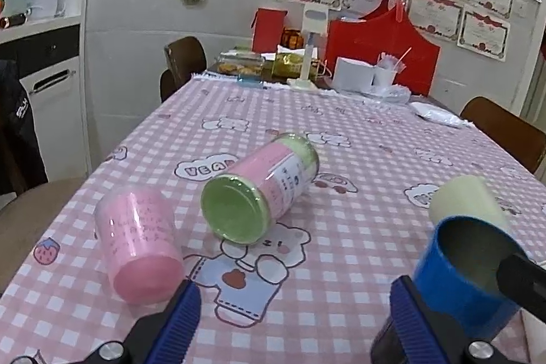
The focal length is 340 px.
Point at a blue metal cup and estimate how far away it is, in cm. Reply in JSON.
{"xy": [454, 276], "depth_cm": 13.7}
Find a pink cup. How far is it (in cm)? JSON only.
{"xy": [133, 217], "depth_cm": 21.5}
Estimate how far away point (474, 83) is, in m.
1.361
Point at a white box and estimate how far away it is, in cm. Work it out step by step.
Pixel: (352, 75)
Endpoints: (333, 72), (373, 79)
Apparent size = sqrt((373 - 333)**2 + (79 - 72)**2) = 41 px
Physical size ~ 12.2 cm
Distance = focal length * physical size / apparent size = 340 * 12.2 / 41 = 101.2 cm
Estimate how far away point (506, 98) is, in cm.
139.4
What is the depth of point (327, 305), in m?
0.255
